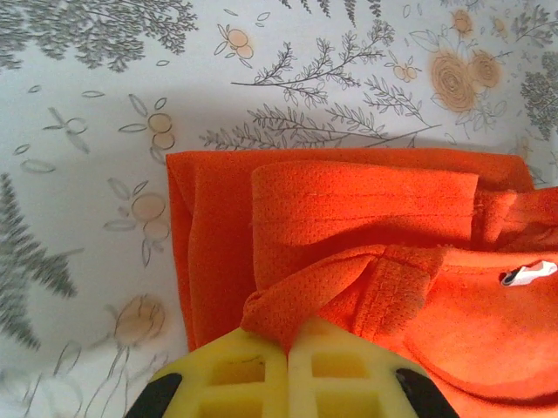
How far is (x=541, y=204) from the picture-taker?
15.4 cm

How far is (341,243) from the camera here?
98 mm

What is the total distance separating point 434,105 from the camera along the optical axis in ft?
0.720

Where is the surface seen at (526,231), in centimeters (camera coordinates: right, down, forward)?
(11.1, 1.0, 15.3)

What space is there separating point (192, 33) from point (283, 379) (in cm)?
15.6

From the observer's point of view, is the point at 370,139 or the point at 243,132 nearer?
the point at 243,132

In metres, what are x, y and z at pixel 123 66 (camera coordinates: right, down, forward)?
(-0.068, -0.061, 0.143)

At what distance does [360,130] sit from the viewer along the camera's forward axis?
19.0 cm

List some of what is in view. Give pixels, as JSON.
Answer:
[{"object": "t-shirt", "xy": [366, 252]}]

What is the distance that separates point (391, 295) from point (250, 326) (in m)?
0.041

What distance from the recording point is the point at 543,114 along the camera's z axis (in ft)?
0.891

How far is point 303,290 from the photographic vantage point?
0.080 m

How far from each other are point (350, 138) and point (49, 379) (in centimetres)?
16.8

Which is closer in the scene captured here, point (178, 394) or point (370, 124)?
point (178, 394)

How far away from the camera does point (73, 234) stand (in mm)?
125

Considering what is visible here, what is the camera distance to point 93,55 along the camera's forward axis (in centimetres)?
13.9

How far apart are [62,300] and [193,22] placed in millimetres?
133

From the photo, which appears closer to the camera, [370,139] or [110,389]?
[110,389]
